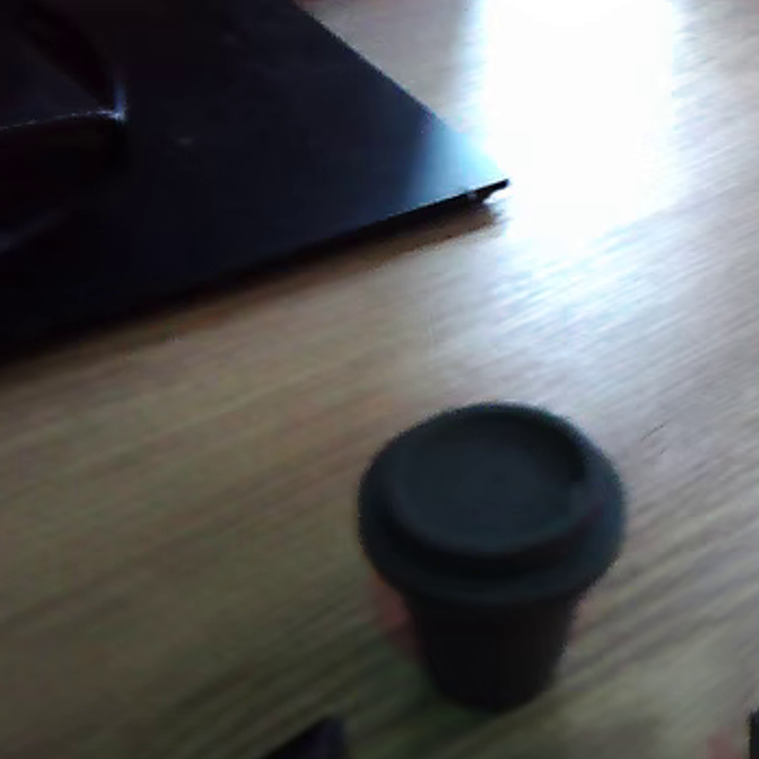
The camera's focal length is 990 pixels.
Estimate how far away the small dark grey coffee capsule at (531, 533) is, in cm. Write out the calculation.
True size ≈ 3.3 cm
Opposite edges: (399, 599), (622, 488)
Size in pixels = √((622 − 399)² + (599 − 488)²) = 249 px
Distance = focal length × true size ÷ size in pixels = 990 × 3.3 ÷ 249 = 13.1 cm
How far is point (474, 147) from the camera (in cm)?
25.7
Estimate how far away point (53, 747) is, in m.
0.15
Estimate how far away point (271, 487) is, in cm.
18.4
